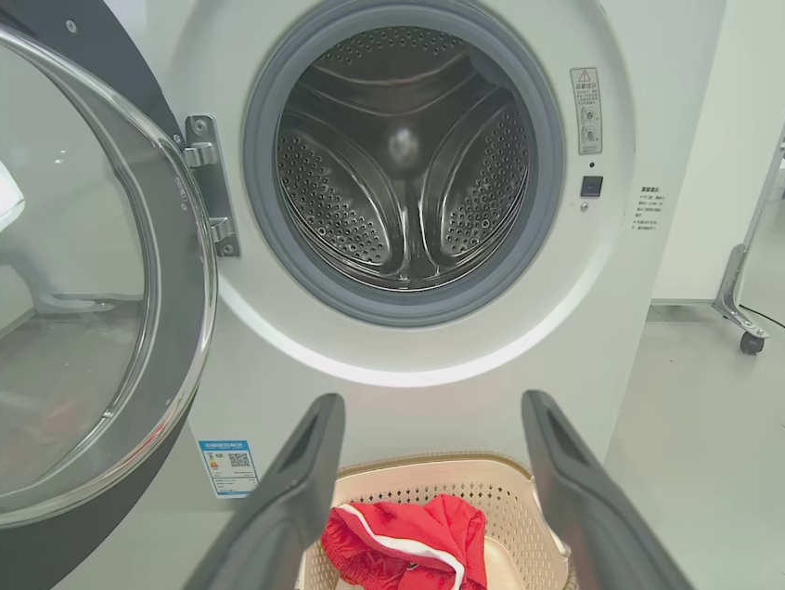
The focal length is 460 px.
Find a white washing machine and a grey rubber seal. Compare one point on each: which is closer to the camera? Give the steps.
White washing machine: at (456, 136), depth ≈ 72.2 cm
Grey rubber seal: at (385, 308), depth ≈ 51.7 cm
Depths: 51.7 < 72.2
Answer: grey rubber seal
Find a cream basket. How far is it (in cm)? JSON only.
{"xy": [488, 479], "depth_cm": 54.4}
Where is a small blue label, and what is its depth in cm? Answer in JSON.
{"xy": [228, 463], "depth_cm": 58.7}
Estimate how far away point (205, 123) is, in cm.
41.2
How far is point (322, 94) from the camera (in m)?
0.695
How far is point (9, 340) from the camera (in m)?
0.246
